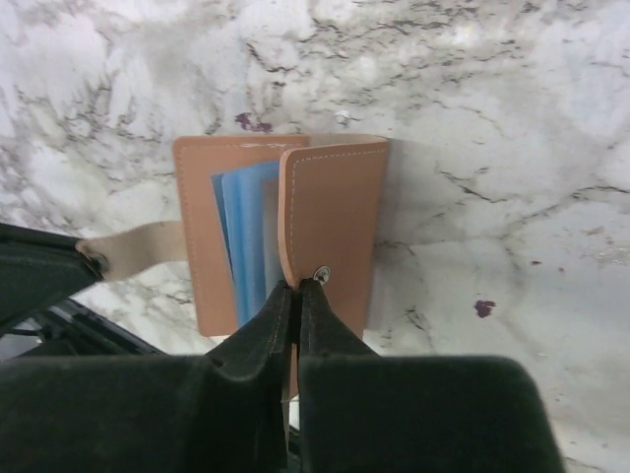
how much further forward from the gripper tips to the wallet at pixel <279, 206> Around 7 millimeters forward.
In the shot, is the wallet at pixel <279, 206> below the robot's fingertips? No.
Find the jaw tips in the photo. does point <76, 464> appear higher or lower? In the photo, point <76, 464> appears lower than the jaw tips.
